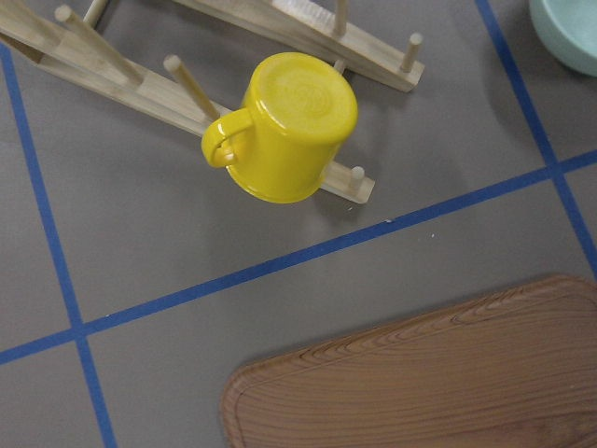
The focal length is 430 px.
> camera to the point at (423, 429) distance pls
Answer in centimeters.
It's roughly 30.9 centimeters from the lens.
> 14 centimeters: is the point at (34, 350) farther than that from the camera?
Yes.
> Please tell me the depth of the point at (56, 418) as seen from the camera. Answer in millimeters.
That's 343 millimeters.
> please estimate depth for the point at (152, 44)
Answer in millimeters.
Somewhere near 366 millimeters.
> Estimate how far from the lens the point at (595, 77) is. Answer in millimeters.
Depth: 343 millimeters.
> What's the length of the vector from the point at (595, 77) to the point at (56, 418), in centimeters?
50.8 centimeters or so.
